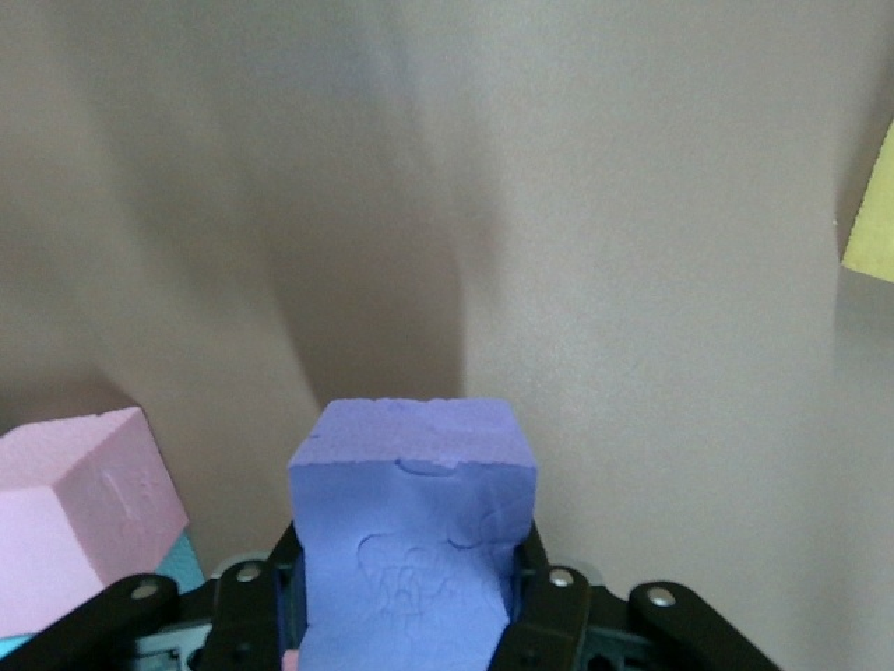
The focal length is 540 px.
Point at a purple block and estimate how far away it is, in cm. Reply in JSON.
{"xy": [414, 489], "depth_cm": 12.3}
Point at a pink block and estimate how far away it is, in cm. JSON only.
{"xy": [91, 509], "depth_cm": 20.2}
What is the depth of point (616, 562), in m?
0.269
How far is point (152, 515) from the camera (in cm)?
23.5
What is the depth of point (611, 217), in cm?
21.4
